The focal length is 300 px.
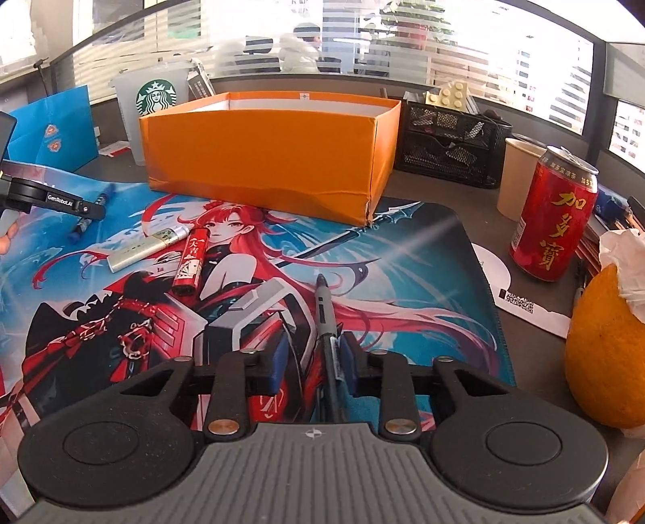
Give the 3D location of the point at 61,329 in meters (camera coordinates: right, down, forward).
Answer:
(-0.196, 0.048, 0.172)

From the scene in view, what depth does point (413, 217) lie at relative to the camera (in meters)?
0.305

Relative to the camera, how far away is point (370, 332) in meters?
0.185

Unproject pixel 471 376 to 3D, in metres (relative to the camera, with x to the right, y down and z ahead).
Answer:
(0.047, 0.032, 0.076)

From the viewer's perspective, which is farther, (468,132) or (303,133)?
(468,132)

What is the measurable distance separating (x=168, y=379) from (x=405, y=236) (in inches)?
9.62

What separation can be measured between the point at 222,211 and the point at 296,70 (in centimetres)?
35.7

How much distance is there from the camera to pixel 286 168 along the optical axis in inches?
10.70

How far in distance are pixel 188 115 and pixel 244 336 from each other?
9.51 inches

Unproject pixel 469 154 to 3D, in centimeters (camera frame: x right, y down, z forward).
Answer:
(23.7, -17.0, 38.3)

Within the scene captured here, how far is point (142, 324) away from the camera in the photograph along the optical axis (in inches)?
7.27

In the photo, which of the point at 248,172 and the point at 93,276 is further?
the point at 248,172

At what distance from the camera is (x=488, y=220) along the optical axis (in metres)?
0.314

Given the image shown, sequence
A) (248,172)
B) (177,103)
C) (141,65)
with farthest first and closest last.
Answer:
(141,65), (177,103), (248,172)

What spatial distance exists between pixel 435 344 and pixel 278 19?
23.06 inches

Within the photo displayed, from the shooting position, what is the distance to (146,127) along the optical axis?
304 millimetres

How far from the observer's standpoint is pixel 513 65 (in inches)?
13.56

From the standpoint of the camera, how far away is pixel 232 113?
0.256 meters

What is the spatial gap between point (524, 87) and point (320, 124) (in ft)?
1.435

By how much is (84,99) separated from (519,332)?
34.27 inches

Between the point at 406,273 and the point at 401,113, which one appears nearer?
the point at 406,273

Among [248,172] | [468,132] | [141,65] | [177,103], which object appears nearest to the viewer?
[248,172]

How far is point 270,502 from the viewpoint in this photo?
3.7 centimetres
